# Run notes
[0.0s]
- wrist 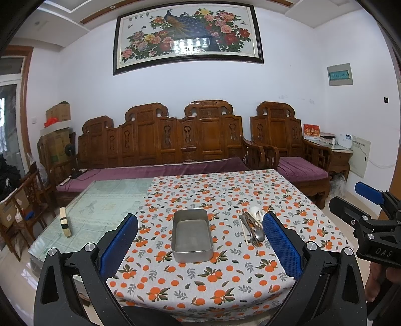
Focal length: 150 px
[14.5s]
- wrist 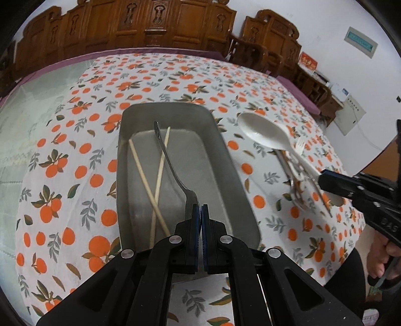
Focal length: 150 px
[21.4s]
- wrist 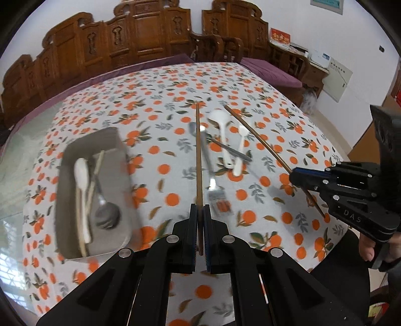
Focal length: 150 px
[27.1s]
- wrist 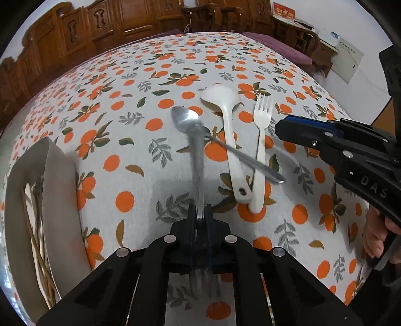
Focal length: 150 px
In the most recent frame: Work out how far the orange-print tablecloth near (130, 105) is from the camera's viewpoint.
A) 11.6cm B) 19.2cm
B

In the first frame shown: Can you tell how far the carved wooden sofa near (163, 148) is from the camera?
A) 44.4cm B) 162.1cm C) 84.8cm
B

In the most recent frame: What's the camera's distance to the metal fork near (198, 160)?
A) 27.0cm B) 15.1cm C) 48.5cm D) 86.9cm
B

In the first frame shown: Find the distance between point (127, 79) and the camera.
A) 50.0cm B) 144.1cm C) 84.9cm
B

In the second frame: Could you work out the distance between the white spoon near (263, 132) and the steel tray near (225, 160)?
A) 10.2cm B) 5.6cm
B

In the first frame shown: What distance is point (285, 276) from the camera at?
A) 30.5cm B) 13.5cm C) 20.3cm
A

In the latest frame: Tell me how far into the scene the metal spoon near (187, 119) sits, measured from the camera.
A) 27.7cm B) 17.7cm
B

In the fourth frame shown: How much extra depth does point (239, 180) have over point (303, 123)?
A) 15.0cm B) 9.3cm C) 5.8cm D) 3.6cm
D

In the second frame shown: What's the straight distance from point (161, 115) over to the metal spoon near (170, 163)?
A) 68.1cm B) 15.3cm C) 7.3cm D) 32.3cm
C

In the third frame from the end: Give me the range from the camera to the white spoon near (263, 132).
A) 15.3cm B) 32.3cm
A

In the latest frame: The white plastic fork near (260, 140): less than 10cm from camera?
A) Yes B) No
B

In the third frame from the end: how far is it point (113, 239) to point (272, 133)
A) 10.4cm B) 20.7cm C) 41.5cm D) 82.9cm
B

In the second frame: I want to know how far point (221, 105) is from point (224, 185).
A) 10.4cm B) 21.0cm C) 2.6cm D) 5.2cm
B

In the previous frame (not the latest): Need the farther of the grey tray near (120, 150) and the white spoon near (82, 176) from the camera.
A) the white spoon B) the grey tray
B

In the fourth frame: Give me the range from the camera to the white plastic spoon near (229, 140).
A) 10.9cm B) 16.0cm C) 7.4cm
B

